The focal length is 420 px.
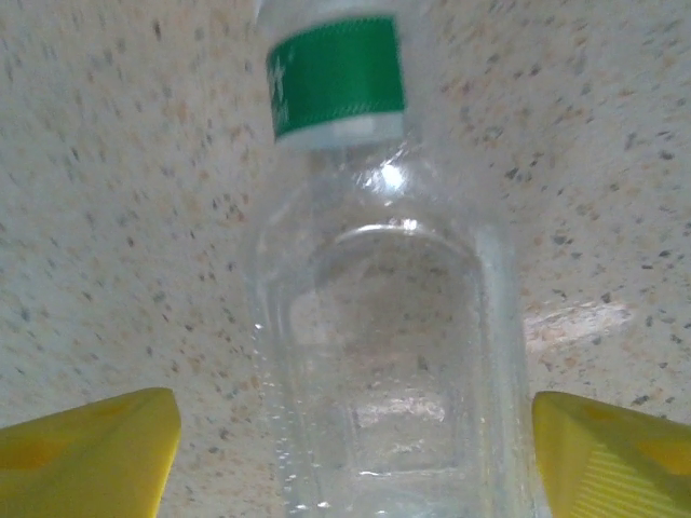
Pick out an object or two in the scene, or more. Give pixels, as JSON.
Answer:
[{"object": "clear bottle", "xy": [389, 357]}]

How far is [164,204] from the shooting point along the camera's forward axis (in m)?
0.133

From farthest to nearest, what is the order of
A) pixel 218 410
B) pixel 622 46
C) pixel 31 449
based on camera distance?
1. pixel 218 410
2. pixel 622 46
3. pixel 31 449

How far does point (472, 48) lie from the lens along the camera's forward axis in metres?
0.121

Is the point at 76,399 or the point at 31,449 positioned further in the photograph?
the point at 76,399

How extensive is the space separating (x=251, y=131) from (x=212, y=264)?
44 millimetres

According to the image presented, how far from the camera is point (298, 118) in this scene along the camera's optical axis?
0.289 ft

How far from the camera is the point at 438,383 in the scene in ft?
0.459

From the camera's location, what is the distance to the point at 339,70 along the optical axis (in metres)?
0.082

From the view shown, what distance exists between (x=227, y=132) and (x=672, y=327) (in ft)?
0.503

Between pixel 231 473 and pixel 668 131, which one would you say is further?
pixel 231 473

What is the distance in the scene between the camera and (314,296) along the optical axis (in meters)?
0.136

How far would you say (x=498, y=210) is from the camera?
0.423 ft

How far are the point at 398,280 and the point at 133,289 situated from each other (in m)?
0.087

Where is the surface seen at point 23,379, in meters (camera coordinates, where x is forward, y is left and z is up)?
(0.146, 0.113, -0.042)

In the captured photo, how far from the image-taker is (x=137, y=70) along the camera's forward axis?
0.126 metres

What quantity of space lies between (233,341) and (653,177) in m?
0.141

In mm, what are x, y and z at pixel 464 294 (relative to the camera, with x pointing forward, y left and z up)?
(134, -38, -11)
